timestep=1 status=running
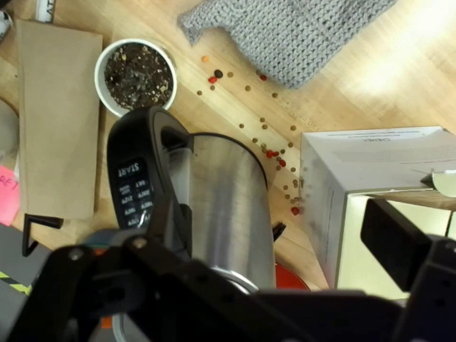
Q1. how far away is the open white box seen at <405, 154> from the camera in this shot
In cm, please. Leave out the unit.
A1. 34.8

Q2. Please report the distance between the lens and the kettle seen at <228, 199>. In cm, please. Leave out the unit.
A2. 30.6

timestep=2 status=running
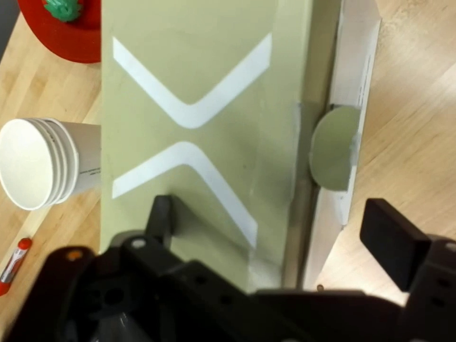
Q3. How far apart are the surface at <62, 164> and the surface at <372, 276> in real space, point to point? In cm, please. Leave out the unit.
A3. 26.5

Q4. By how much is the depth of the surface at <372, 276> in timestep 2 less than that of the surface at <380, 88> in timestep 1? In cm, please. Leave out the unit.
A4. 11.4

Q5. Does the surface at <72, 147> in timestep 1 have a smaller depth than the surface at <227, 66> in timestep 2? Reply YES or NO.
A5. NO.

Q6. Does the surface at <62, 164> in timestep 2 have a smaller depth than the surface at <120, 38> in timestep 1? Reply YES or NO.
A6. YES.

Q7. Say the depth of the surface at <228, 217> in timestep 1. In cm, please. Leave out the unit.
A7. 27.8

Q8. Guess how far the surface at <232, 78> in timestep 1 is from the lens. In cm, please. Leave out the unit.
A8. 38.7

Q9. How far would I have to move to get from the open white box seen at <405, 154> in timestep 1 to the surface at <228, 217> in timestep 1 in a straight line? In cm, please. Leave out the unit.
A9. 19.0

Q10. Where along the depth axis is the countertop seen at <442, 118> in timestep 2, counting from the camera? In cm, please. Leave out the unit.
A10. 24.7

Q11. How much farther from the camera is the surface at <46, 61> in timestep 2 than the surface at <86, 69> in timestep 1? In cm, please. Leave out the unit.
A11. 6.8

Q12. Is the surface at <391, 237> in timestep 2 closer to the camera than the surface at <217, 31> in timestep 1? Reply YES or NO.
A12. YES.

